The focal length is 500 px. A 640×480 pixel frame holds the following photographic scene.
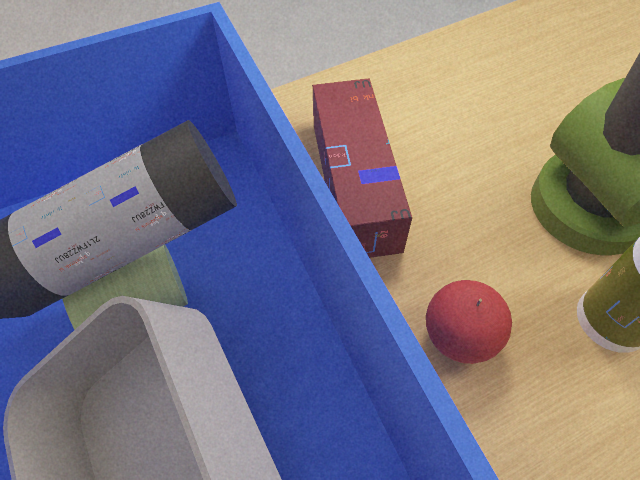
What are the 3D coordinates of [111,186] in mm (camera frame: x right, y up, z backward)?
(-150, 38, -359)

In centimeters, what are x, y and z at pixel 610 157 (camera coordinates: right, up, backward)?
(26.8, 7.6, -46.2)

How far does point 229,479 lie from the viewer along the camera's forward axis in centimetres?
30.5

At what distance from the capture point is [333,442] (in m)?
0.439

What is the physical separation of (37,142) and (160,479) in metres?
0.368

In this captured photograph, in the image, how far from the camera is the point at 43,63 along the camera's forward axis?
1.539 feet

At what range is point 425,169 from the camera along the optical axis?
0.606m

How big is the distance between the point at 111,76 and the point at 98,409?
323 millimetres

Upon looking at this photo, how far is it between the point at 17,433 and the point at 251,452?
0.651 feet

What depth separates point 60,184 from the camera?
588 mm

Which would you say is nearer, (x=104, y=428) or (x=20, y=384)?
(x=20, y=384)

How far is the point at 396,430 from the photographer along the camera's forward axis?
1.325 feet

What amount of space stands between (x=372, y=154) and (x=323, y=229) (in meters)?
0.173

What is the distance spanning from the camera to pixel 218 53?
1.769 ft

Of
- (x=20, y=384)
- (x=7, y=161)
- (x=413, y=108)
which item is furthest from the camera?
(x=413, y=108)

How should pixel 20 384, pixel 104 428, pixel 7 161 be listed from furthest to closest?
pixel 7 161
pixel 104 428
pixel 20 384

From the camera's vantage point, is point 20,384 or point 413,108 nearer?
point 20,384

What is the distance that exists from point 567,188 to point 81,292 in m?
0.495

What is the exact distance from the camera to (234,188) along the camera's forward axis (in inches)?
23.25

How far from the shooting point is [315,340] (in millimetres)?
489

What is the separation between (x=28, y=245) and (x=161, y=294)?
0.120 metres

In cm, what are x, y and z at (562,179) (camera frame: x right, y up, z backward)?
(26.7, 6.7, -55.1)
